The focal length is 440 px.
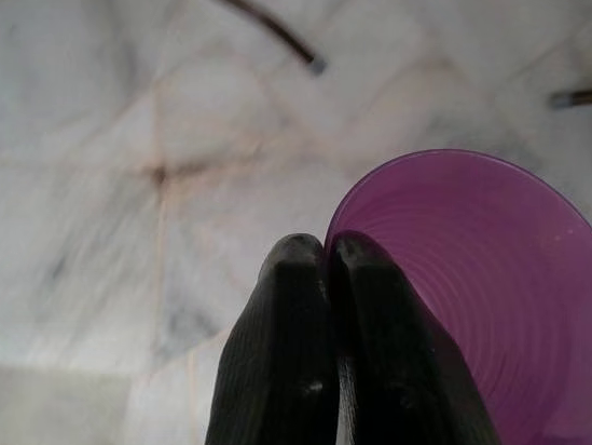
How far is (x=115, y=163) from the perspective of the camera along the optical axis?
2.433ft

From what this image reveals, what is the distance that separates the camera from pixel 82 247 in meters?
0.71

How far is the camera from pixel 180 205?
2.337 ft

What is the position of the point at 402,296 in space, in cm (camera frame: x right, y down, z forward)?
(1.6, 1.1, 6.8)

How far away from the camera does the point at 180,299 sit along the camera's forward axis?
27.17 inches

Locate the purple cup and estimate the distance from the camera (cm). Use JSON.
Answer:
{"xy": [492, 304], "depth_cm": 12.7}

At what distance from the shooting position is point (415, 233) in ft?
0.43

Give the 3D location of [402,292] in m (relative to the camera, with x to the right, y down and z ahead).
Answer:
(0.016, 0.011, 0.069)

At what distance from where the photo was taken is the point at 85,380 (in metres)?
0.68

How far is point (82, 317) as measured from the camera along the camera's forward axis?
0.69 meters

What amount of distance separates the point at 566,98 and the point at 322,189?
464mm

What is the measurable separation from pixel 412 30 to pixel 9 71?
72.9cm

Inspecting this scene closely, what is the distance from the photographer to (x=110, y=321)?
689 mm

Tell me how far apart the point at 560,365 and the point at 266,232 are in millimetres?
598

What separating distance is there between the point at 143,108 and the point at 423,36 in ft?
1.67
